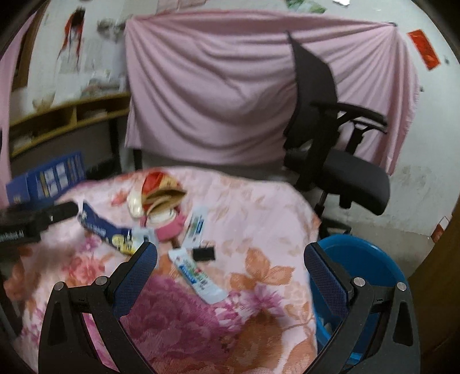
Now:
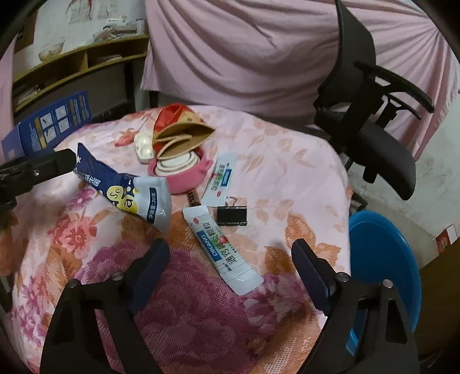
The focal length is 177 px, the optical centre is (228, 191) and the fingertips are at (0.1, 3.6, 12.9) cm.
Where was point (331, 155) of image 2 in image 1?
[288, 196]
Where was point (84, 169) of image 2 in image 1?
[91, 223]
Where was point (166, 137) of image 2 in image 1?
[152, 198]
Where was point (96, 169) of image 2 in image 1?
[101, 223]
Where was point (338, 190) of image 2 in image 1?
[292, 224]
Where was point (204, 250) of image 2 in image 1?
[184, 278]
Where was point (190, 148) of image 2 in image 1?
[170, 206]
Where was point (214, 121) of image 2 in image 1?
[189, 182]
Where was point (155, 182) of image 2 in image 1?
[147, 232]
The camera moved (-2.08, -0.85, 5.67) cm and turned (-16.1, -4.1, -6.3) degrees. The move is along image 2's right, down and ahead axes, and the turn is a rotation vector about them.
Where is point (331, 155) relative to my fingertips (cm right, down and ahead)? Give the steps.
Match in image 1: (288, 196)
Lens distortion: too large to triangulate
Depth by eye ≈ 22.0 cm
Right of the camera ≈ 14.8 cm
Down from the camera ≈ -5.2 cm
Offset = (right, down, depth) - fingertips = (14.8, -5.2, 22.0) - (0.1, 3.6, 12.9) = (14.7, -8.8, 9.1) cm
Between the fingers? no
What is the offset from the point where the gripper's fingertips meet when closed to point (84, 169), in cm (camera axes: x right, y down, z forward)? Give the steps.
Match in image 1: (91, 223)
Lens distortion: too large to triangulate
Depth by eye ≈ 13.0 cm
Right of the camera ≈ -14.0 cm
Down from the camera ≈ -2.2 cm
Offset = (right, down, depth) - fingertips = (-14.0, -2.2, 13.0) - (0.1, 3.6, 12.9) = (-14.1, -5.8, 0.1) cm
Between the fingers? no
